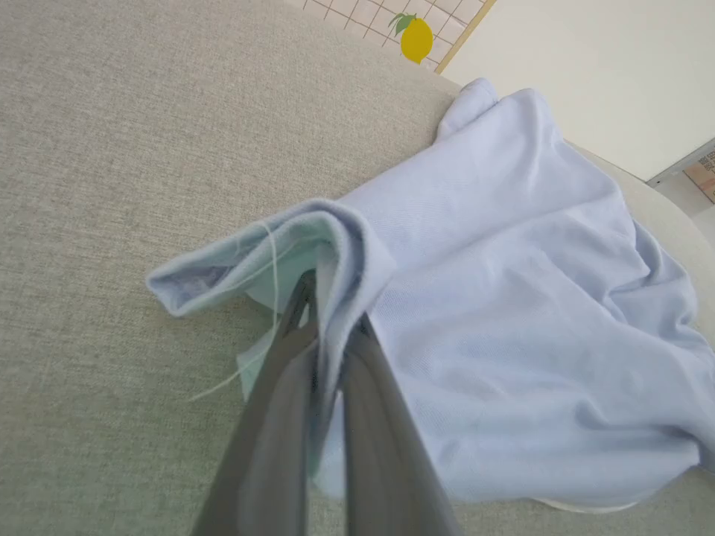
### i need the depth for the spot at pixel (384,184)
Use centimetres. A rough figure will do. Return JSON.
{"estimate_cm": 22}

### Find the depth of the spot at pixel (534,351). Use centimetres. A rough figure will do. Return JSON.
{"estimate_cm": 22}

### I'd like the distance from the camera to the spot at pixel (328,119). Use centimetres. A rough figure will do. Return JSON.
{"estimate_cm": 24}

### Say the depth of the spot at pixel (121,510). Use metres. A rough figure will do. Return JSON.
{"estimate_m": 0.11}

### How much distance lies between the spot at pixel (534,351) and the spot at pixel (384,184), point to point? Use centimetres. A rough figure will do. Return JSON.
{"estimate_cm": 13}

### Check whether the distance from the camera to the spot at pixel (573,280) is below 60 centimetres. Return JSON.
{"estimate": true}

